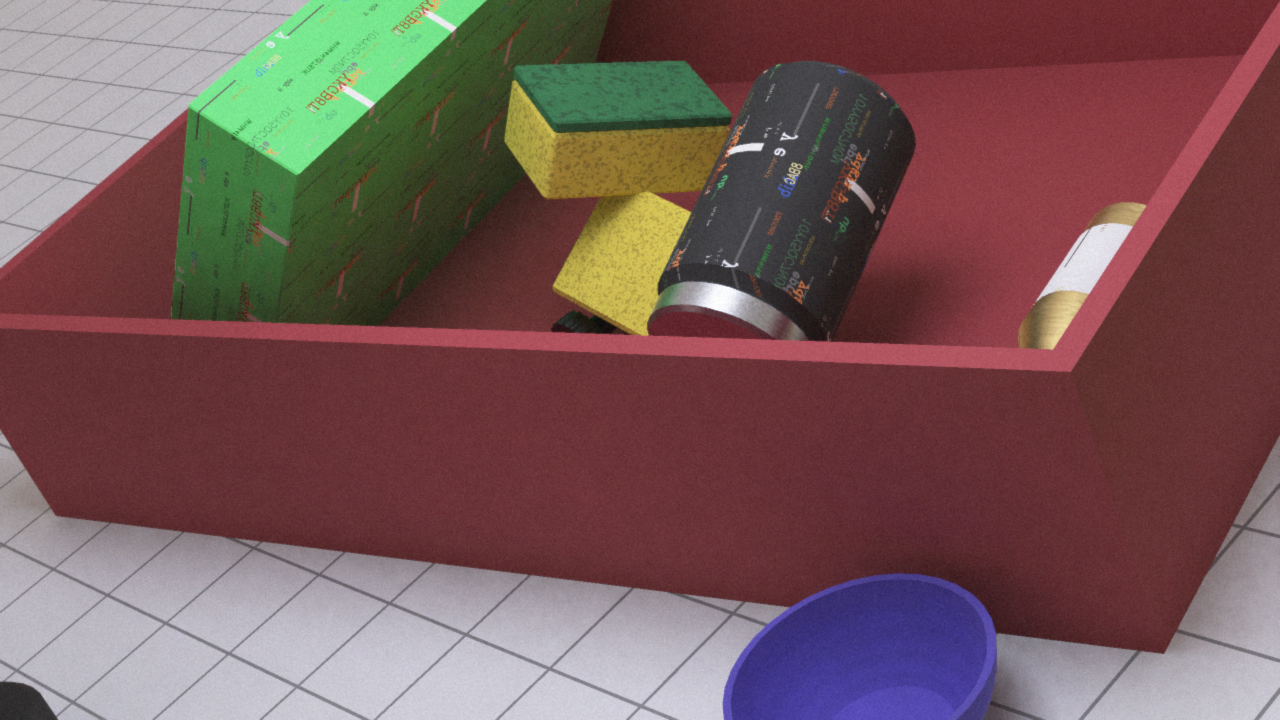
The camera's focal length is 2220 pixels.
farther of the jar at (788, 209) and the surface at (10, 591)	the surface at (10, 591)
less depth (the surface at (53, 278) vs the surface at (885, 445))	the surface at (885, 445)
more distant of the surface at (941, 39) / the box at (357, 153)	the surface at (941, 39)
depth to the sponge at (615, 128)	96.9 centimeters
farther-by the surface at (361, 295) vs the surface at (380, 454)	17.4 centimeters
